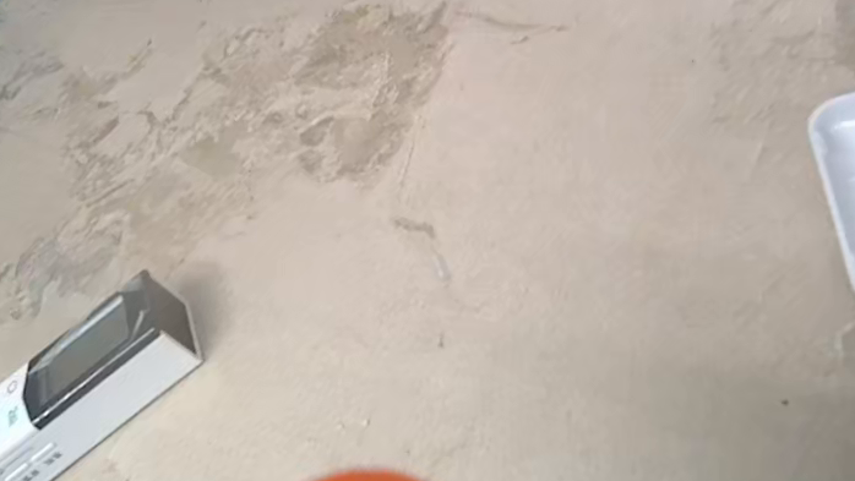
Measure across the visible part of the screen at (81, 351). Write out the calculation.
Actual size ≈ 3.8 cm
Edge pixels: (38, 389), (127, 312)
Size in pixels = √((127 − 38)² + (389 − 312)²) = 118 px
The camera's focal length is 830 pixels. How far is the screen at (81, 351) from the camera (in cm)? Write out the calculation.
Distance from the camera = focal length × actual size ÷ size in pixels = 830 × 3.8 ÷ 118 = 26.7 cm
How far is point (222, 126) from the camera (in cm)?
35.3
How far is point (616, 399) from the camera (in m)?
0.197
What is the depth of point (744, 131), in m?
0.220
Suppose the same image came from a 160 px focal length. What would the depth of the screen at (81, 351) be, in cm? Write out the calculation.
Distance from the camera = focal length × actual size ÷ size in pixels = 160 × 3.8 ÷ 118 = 5.2 cm
